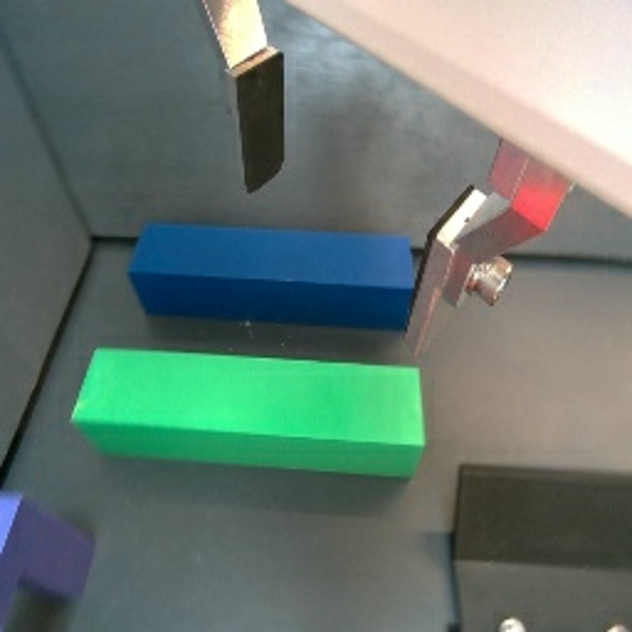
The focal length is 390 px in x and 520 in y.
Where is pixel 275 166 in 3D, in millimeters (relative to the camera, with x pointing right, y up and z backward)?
(-14, 49, -166)

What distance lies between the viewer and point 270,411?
219 mm

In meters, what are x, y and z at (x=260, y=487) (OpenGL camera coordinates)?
(-0.029, -0.077, -0.236)

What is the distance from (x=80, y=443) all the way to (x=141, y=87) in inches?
8.32

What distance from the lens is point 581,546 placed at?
203mm

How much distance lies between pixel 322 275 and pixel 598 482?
17.7cm

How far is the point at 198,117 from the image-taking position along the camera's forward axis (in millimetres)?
312

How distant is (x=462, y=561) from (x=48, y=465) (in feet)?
0.837

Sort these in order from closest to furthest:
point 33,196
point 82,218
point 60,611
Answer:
point 60,611 < point 33,196 < point 82,218

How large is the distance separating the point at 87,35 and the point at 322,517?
32.8 centimetres

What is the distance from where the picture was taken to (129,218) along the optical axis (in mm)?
326

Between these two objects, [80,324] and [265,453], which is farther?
[80,324]

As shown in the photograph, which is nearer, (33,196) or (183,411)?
(183,411)

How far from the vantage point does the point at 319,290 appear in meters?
0.266

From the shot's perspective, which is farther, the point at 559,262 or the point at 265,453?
the point at 559,262

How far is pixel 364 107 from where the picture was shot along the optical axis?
0.986 ft

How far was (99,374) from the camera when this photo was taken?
233mm

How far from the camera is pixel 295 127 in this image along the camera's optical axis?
0.307 metres

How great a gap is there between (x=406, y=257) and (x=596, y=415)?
0.146 m

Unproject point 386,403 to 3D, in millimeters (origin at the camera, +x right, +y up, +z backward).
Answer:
(44, -36, -220)

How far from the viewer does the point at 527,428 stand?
0.818ft

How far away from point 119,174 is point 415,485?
0.293 meters

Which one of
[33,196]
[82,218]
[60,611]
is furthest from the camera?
[82,218]
